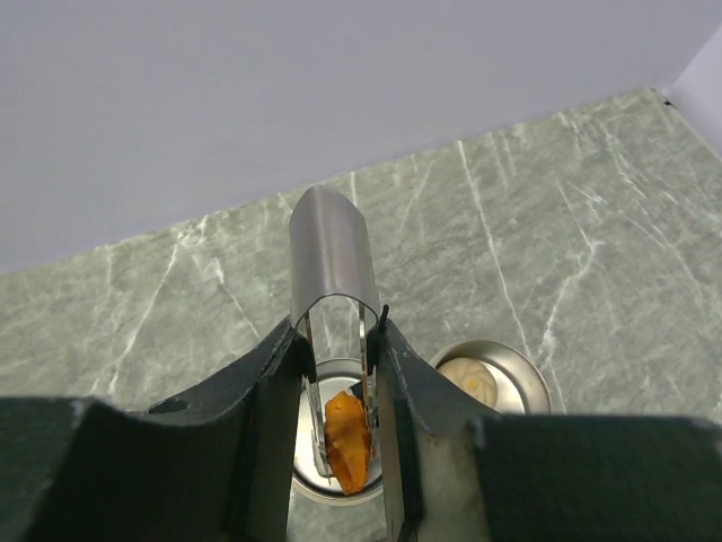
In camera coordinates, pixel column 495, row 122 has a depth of 22.5 inches.
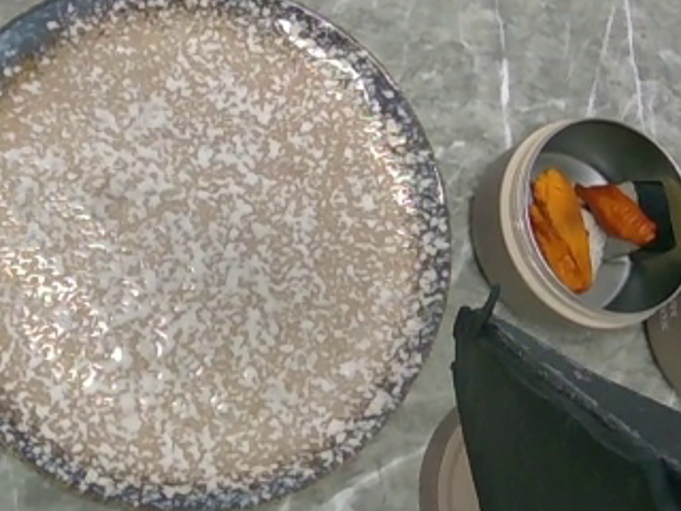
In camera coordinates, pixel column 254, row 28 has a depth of 17.7 inches.
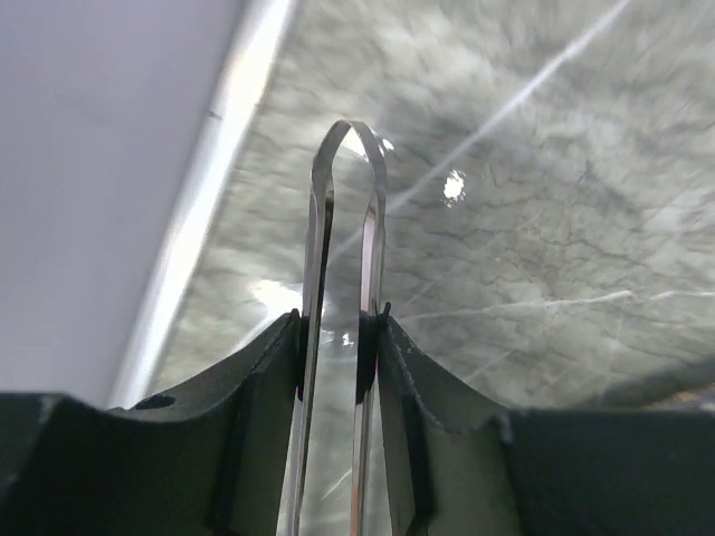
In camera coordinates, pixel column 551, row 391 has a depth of 7.0 inches.
